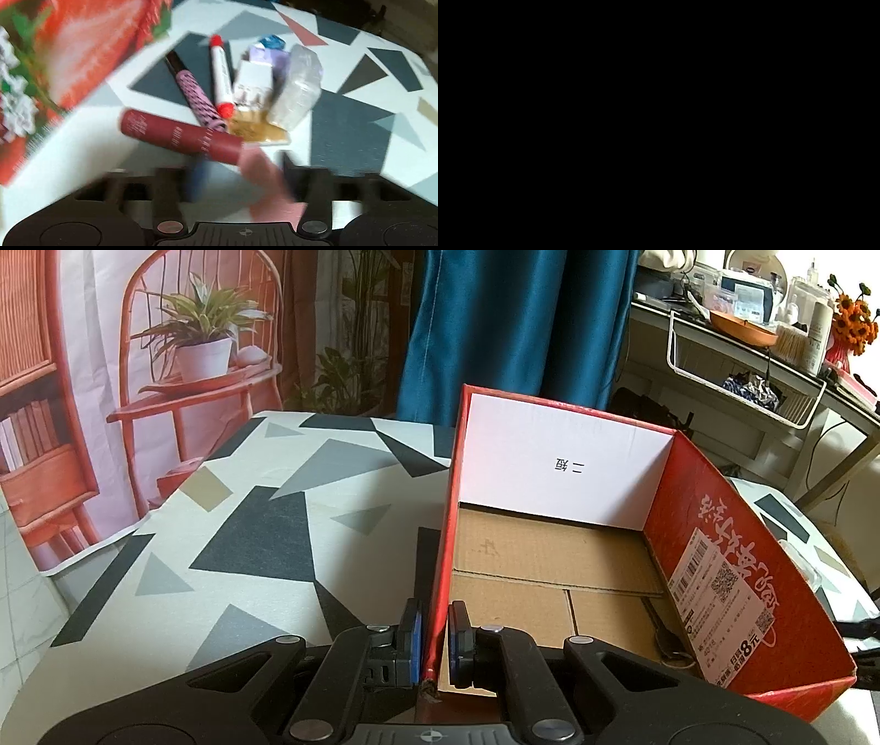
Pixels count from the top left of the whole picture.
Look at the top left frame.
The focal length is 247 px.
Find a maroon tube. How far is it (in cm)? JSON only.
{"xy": [182, 132], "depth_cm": 18.4}
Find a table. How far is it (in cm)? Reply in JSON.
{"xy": [369, 131], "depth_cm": 24.9}
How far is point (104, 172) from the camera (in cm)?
16.7
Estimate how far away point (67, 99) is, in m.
0.190
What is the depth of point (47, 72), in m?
0.156
